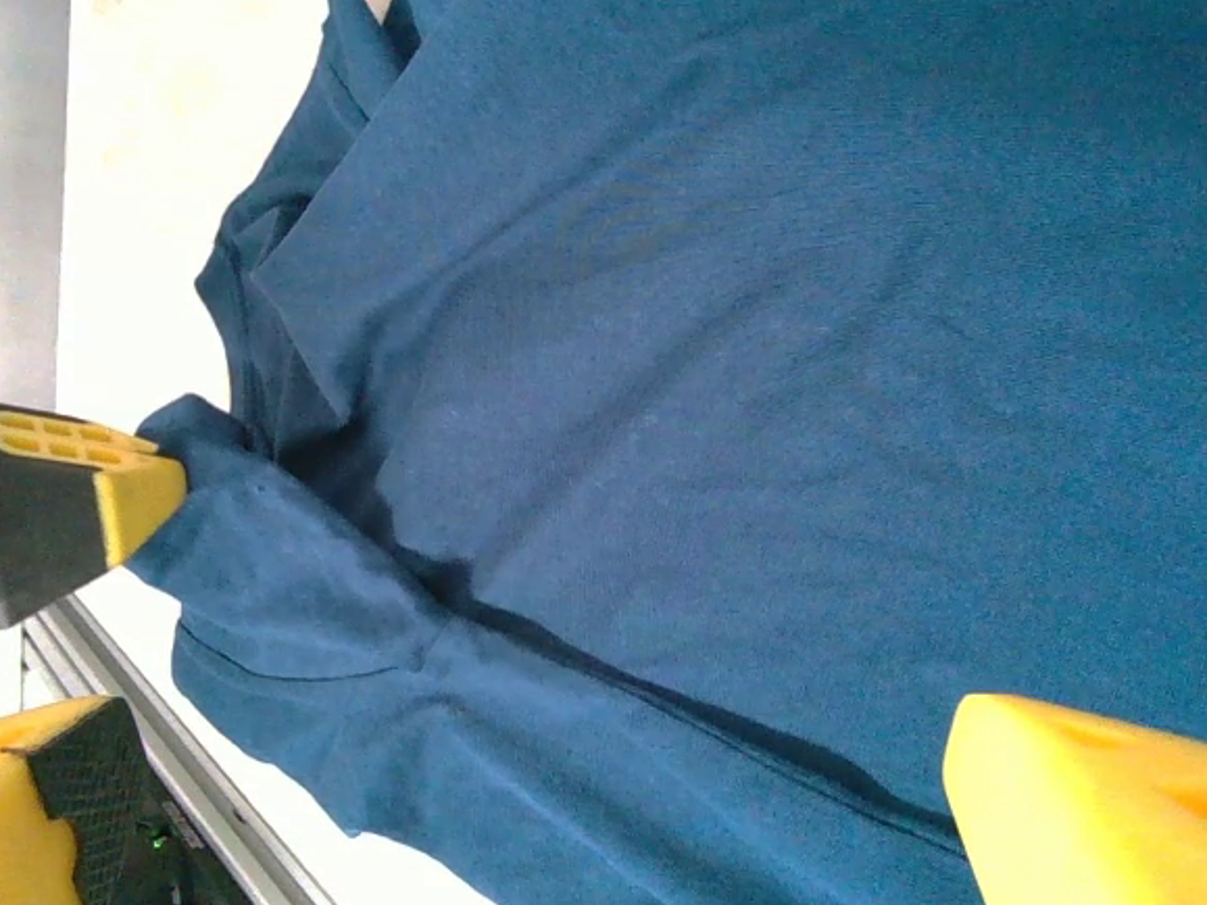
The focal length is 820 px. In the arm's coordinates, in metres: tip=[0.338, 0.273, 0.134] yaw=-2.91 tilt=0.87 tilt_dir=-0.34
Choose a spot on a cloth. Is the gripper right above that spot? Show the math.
Cloth: at (709, 313)
Spot straight below the gripper: (925, 578)
Offset right in the picture ≈ -0.054 m
Offset up in the picture ≈ 0.061 m
Picture right, in the arm's axes = (cos(yaw), sin(yaw)) = (cos(-2.91), sin(-2.91)) = (-0.973, -0.230)
Picture up, in the arm's axes = (-sin(yaw), cos(yaw)) = (0.230, -0.973)
Move = offset right * picture right + offset up * picture up = -0.054 * (-0.973, -0.230) + 0.061 * (0.230, -0.973) = (0.067, -0.047) m
New position = tip + move = (0.338, 0.273) + (0.067, -0.047) = (0.405, 0.226) m
Distance to move = sqrt(0.067^2 + (-0.047)^2) = 0.082 m
Lined up (within 0.02 m)? 0.082 >= 0.02, so no
